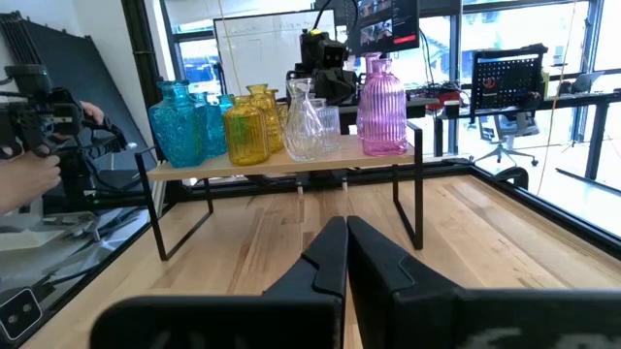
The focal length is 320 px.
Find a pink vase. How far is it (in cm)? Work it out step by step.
Pixel: (384, 142)
Endpoints: (384, 59), (384, 155)
Apparent span = 155 - 59 = 96 px
Physical span ≈ 13.1 cm
Depth = focal length * physical span / apparent span = 320 * 13.1 / 96 = 43.7 cm
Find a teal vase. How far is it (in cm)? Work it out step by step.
Pixel: (178, 115)
Endpoints: (178, 80), (178, 167)
Apparent span = 167 - 80 = 87 px
Physical span ≈ 12.7 cm
Depth = focal length * physical span / apparent span = 320 * 12.7 / 87 = 46.7 cm
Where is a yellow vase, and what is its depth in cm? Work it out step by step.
Pixel: (245, 120)
Endpoints: (241, 96), (250, 164)
Apparent span = sqrt((250 - 241)^2 + (164 - 96)^2) = 69 px
Physical span ≈ 10.3 cm
Depth = focal length * physical span / apparent span = 320 * 10.3 / 69 = 47.8 cm
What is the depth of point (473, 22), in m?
3.398
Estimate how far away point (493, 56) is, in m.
2.064
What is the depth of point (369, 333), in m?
0.077
